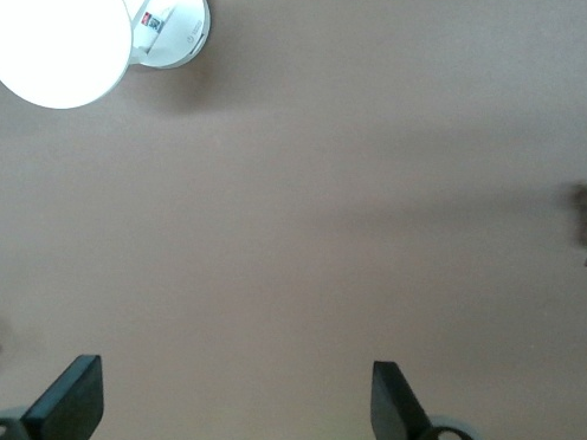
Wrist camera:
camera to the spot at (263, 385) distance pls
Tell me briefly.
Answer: I'd say 26.6 inches.
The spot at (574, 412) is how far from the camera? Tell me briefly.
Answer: 27.3 inches, roughly.
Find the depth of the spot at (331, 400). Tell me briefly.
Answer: It's roughly 26.9 inches from the lens.
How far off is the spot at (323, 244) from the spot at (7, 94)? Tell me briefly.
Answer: My estimate is 18.0 inches.
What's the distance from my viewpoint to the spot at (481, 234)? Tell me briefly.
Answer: Its depth is about 24.5 inches.
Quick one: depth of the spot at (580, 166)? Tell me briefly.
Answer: I'd estimate 23.8 inches.
